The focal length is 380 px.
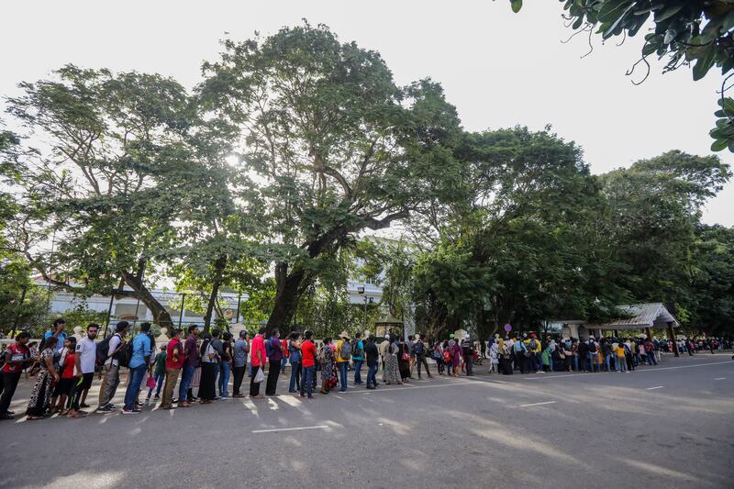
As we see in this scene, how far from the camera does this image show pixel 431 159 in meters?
17.1

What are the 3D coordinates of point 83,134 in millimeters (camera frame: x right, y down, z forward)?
(-12748, -4943, 16891)

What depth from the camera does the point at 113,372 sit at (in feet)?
27.2

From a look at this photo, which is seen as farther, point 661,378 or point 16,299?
point 16,299

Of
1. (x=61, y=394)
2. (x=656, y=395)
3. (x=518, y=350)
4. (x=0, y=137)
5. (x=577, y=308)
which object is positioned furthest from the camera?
(x=577, y=308)

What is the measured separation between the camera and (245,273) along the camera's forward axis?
20.0 m

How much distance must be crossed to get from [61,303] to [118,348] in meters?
31.1

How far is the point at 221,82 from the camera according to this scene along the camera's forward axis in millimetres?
16578

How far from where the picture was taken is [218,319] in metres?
19.5

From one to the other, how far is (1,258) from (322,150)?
1606cm

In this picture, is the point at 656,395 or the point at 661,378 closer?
the point at 656,395

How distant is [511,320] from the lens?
96.1 ft

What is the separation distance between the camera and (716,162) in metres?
29.2

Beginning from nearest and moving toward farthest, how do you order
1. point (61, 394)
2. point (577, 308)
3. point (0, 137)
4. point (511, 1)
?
point (511, 1)
point (61, 394)
point (0, 137)
point (577, 308)

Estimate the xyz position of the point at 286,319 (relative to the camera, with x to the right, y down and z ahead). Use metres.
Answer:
(-4.36, 4.09, 20.44)

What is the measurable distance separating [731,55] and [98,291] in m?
20.0

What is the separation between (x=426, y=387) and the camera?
1215 centimetres

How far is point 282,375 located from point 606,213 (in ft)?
71.5

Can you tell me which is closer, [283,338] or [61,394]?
[61,394]

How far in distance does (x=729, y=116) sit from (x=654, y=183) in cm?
3155

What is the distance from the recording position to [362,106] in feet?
53.6

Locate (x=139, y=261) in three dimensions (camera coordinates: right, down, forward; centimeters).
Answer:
(-1013, 73, 1672)

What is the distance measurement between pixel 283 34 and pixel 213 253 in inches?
407
